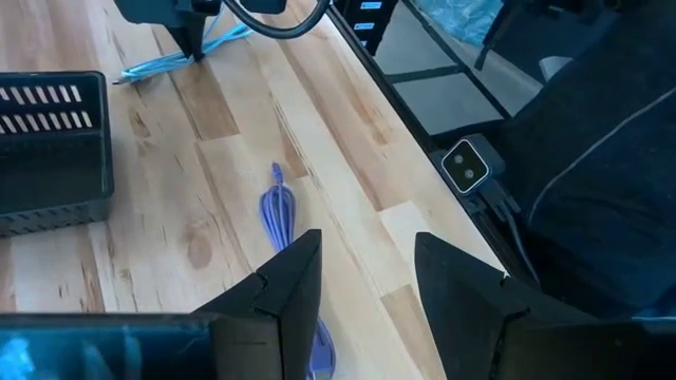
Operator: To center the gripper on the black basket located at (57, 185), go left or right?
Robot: left
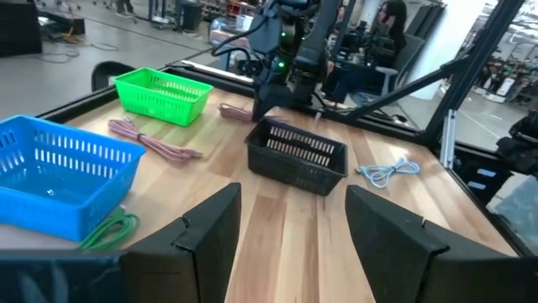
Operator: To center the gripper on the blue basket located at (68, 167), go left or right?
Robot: left
